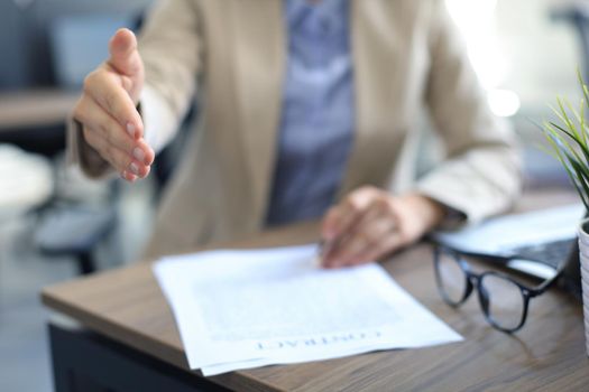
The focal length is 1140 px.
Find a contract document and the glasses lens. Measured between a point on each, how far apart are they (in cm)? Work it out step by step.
Contract document: pixel (288, 308), depth ≈ 100.8 cm
Glasses lens: pixel (502, 301), depth ≈ 101.7 cm
Gap across the image ≈ 18.9 cm
Depth gap = 101.7 − 100.8 = 0.9 cm
Straight-line distance = √(gap across the image² + depth gap²) = √(18.9² + 0.9²) = 18.9 cm
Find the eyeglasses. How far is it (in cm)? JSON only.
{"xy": [488, 287], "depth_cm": 105.4}
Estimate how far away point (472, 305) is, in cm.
101.3
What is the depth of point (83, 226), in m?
1.41
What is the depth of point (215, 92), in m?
1.40
